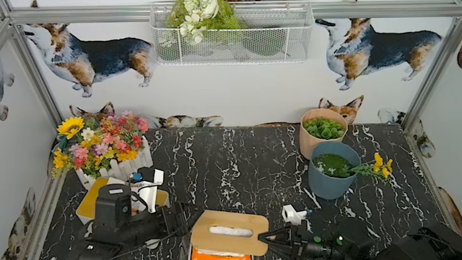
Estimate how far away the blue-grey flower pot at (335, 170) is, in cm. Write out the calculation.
Actual span ~ 15.8 cm
Endpoints: (335, 143), (335, 198)
Span in the image = 198 - 143 = 55 px
Focal length ~ 360 px
Distance from the camera = focal length * actual span / span in the image = 360 * 15.8 / 55 = 103.4 cm
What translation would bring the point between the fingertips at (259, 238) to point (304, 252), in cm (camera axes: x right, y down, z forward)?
9.1, 2.0, -4.4
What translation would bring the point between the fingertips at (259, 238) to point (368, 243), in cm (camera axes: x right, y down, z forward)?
20.1, -1.4, -10.7
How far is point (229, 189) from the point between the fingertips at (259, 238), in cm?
28.9
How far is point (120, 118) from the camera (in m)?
1.007
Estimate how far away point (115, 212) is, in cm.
61.7
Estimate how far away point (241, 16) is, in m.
0.932
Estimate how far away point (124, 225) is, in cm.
65.1
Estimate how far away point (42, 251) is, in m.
0.967
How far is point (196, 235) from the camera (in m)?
0.811
